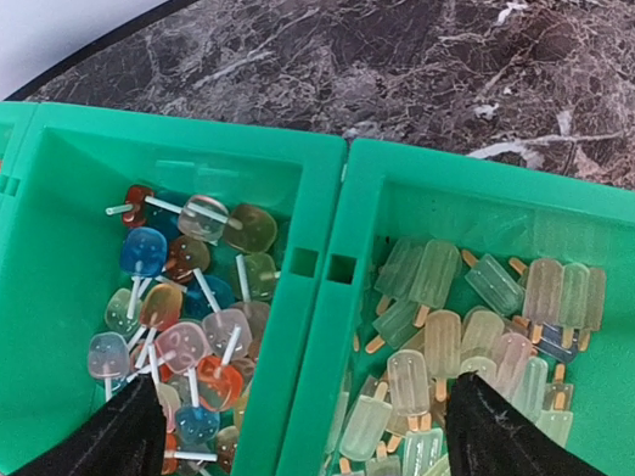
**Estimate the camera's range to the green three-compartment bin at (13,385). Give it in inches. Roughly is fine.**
5

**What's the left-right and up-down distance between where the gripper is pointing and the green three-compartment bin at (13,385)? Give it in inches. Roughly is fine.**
left by 5, then down by 1

